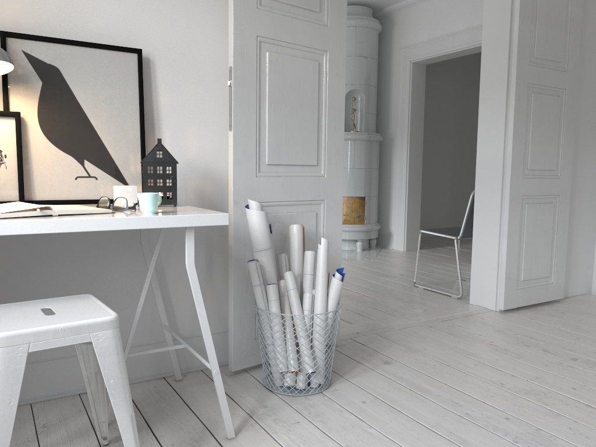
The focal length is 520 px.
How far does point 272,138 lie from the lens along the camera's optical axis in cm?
232

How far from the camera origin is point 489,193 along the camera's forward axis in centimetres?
344

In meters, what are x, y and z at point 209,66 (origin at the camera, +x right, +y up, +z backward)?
(-0.39, 0.68, -2.27)

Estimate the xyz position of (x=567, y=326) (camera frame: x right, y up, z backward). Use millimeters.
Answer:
(1626, -634, -3112)

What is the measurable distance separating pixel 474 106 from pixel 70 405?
692 centimetres

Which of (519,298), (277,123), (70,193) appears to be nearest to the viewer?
(70,193)

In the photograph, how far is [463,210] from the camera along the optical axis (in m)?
7.59

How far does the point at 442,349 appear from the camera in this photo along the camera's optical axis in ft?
8.79

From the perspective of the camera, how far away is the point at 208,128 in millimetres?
2290

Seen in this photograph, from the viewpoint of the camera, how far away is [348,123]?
5862 mm

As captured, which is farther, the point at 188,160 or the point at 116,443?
the point at 188,160

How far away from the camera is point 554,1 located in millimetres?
3355

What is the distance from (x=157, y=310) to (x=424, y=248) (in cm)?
453

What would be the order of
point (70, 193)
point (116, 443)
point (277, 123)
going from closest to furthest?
point (116, 443)
point (70, 193)
point (277, 123)

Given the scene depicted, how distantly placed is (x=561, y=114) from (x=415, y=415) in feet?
8.29

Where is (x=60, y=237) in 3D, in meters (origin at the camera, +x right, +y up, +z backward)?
(-0.93, -0.06, -2.02)

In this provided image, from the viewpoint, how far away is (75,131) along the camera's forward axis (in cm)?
195

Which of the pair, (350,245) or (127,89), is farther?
(350,245)

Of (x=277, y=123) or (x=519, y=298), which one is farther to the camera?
(x=519, y=298)

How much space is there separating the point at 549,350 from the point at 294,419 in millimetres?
1553

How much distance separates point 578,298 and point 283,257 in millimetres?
2635

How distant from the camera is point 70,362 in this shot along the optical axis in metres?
2.08

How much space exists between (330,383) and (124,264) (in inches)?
39.9
